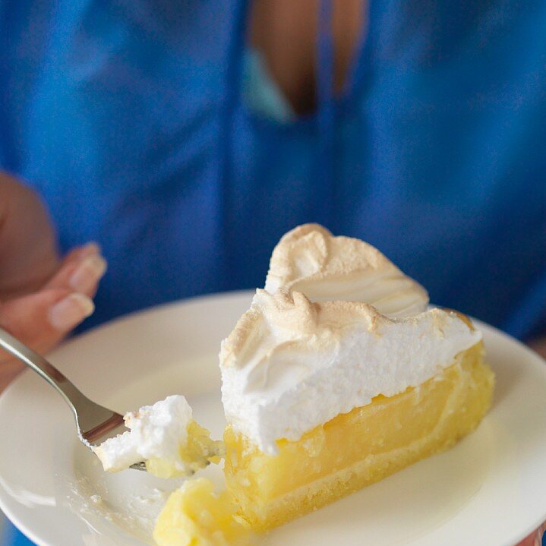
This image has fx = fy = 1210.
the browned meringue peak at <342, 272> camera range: 441mm.
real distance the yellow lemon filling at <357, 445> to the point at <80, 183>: 193mm.
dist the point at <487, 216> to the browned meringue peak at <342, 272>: 119mm.
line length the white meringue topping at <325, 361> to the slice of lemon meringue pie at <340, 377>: 10mm.
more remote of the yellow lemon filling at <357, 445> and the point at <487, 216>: The point at <487, 216>.
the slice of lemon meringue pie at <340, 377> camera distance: 412mm.
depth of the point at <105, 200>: 531mm.
